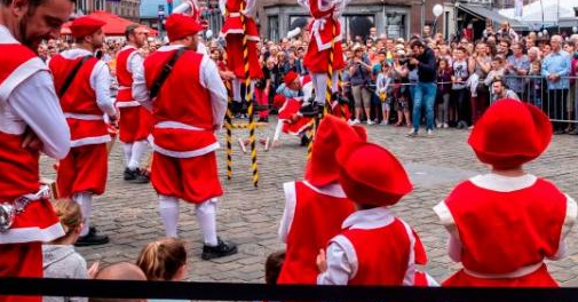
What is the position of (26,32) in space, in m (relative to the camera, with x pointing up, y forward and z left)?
(0.50, 3.42, 1.11)

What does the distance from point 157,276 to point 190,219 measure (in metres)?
4.62

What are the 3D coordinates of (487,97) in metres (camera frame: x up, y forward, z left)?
(1.19, 17.85, -4.45)

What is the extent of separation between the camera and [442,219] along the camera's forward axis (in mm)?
3296

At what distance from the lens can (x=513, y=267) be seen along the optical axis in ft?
10.7

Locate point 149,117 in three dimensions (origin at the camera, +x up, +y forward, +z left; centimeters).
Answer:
(47, 1110, 192)

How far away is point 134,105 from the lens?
11149mm

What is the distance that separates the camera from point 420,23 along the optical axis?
5544 centimetres

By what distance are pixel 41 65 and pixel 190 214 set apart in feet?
19.4

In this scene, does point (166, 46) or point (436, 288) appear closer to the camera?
point (436, 288)

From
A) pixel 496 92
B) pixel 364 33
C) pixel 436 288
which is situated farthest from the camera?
pixel 364 33

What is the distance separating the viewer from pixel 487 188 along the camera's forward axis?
3.30m

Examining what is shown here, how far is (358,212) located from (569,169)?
900 cm

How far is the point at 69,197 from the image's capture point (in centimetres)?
770

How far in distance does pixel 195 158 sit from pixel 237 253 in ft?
3.20

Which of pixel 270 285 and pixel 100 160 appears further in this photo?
pixel 100 160

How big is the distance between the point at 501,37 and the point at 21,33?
24.7 metres

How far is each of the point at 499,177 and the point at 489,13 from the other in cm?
6110

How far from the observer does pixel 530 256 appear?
10.6ft

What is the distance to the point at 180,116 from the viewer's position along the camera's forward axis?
6.93 metres

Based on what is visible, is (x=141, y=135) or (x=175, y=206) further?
(x=141, y=135)

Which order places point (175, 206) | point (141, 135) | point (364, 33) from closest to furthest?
1. point (175, 206)
2. point (141, 135)
3. point (364, 33)

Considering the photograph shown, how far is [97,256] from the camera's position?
7.27 m
